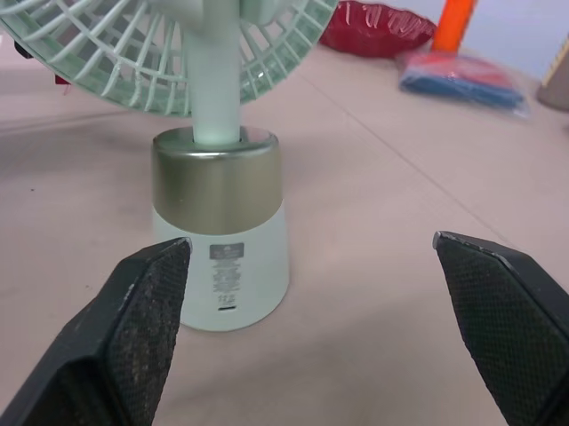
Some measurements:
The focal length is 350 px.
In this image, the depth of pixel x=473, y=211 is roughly 278mm.
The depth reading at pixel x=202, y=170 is 138mm.
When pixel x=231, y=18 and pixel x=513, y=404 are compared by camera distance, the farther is pixel x=231, y=18.
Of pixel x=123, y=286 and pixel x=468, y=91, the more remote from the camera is pixel x=468, y=91.
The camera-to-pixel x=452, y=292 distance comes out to 92mm.
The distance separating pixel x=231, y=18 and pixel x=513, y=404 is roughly 129mm.
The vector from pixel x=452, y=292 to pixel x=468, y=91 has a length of 446mm.
